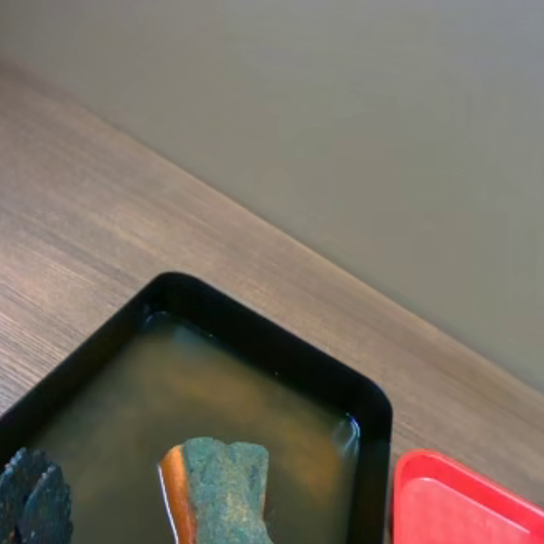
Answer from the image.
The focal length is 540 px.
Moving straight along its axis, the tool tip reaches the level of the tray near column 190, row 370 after 231mm.
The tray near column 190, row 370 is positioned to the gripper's left.
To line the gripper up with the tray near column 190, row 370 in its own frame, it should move 96mm to the left and 130mm down.
